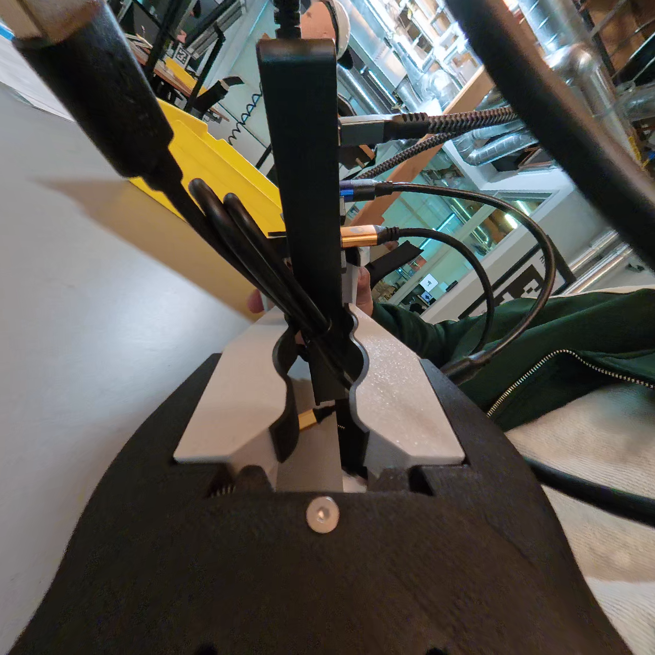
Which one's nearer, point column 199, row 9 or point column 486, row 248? point column 199, row 9
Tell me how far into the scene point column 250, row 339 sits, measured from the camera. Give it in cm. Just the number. 10.1
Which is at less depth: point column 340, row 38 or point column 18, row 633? point column 18, row 633
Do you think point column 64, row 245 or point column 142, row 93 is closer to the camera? point column 142, row 93
